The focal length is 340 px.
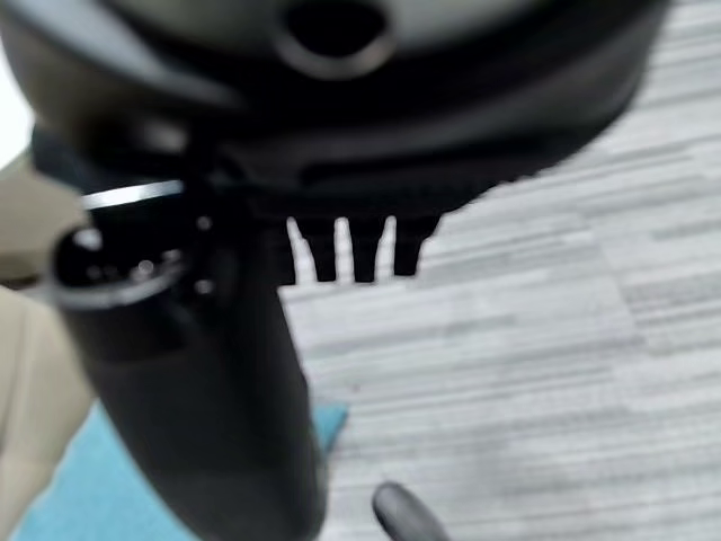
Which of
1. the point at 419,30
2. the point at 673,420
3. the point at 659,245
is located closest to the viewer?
the point at 419,30

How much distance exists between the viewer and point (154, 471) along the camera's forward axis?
0.270 ft

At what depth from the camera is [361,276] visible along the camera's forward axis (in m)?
0.14

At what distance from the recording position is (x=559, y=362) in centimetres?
56.7

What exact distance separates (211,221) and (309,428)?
0.245 ft

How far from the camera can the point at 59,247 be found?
2.89 inches

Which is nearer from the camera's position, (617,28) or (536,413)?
(617,28)

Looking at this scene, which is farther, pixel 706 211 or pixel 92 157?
pixel 706 211

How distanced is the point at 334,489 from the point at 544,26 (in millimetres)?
636

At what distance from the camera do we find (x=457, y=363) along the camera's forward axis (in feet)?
1.96

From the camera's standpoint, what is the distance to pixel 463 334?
0.62 m

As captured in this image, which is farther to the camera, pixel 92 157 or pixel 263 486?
pixel 263 486

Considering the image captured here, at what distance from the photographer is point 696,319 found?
1.808 ft

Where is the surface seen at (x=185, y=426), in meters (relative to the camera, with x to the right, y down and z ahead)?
(-0.039, 0.032, 0.076)

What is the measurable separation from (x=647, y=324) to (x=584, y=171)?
1.066ft

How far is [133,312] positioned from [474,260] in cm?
66.5

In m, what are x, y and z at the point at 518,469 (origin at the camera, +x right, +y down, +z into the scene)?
(0.242, 0.283, 0.518)

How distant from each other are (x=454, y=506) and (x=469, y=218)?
51.7 cm

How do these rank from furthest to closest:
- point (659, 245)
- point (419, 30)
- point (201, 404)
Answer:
point (659, 245)
point (201, 404)
point (419, 30)

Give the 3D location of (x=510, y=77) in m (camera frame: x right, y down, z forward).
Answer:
(0.022, -0.030, 0.049)

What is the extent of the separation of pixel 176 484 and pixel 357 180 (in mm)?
85

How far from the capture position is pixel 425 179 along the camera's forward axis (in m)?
0.06

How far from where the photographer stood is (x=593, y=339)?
0.57 meters
